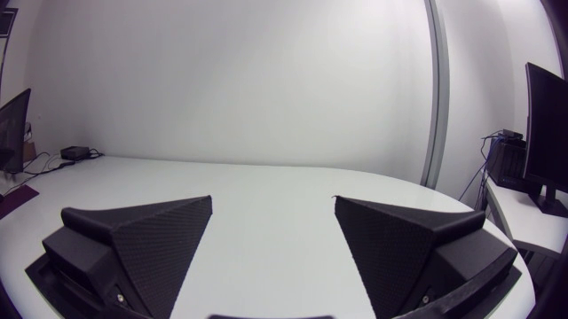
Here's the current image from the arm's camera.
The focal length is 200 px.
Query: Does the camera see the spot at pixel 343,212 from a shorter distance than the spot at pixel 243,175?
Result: yes
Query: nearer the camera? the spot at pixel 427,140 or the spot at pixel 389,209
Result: spot at pixel 389,209
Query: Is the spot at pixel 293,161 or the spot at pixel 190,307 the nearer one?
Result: spot at pixel 190,307
